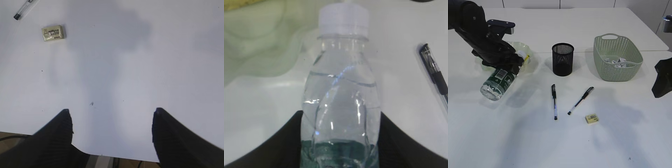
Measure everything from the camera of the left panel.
What gripper opening do I need for the eraser @ [53, 32]? Answer in a sentence. Answer: The eraser @ [53, 32] has a width of 2.3 centimetres.
distance camera the eraser @ [53, 32]
Answer in a sentence. Answer: The camera is separated from the eraser @ [53, 32] by 28.8 centimetres.
Give me the longest visible dimension of the eraser @ [53, 32]. Answer in a sentence. Answer: Physically, the eraser @ [53, 32] is about 3.4 centimetres in length.
